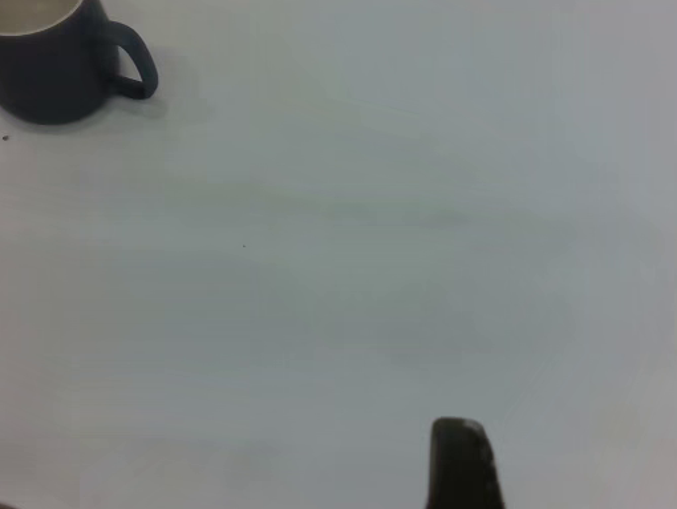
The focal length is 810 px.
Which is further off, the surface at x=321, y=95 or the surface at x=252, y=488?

The surface at x=321, y=95.

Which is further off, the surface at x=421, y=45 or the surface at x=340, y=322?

The surface at x=421, y=45.

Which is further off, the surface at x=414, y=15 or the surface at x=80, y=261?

The surface at x=414, y=15.

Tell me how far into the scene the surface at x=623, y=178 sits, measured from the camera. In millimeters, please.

Approximately 569 millimetres.

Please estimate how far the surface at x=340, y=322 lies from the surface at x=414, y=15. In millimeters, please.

Approximately 271 millimetres.

